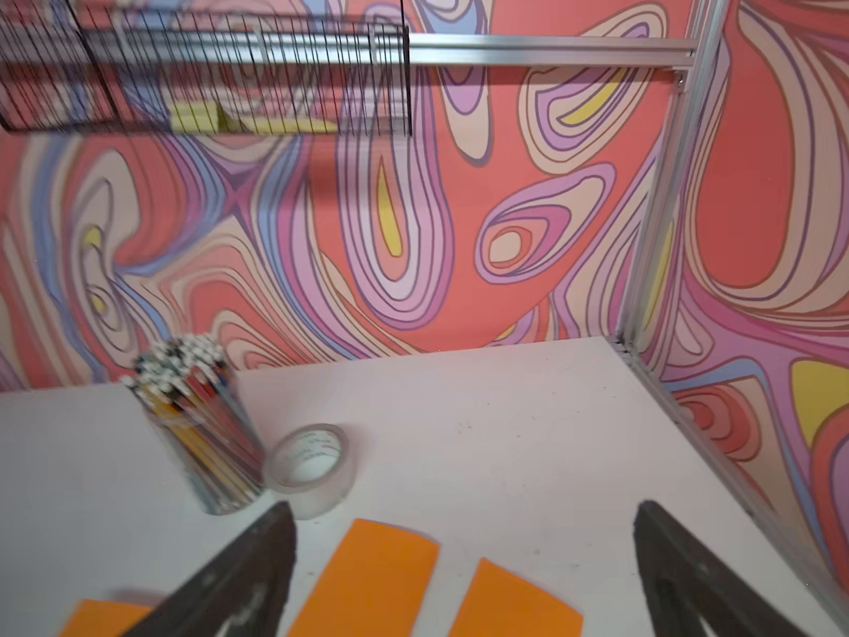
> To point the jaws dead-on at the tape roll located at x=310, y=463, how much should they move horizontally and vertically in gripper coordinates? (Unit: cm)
left: 21.4, down: 27.9
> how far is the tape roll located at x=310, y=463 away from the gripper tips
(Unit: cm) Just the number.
44.6
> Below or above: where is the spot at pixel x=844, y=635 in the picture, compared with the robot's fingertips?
below
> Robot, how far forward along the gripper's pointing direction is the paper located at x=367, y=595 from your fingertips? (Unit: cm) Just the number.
13.7
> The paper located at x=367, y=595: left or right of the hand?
left
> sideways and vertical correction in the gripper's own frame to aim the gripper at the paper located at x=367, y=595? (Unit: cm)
left: 10.5, down: 29.7
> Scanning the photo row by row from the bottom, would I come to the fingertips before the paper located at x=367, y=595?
no
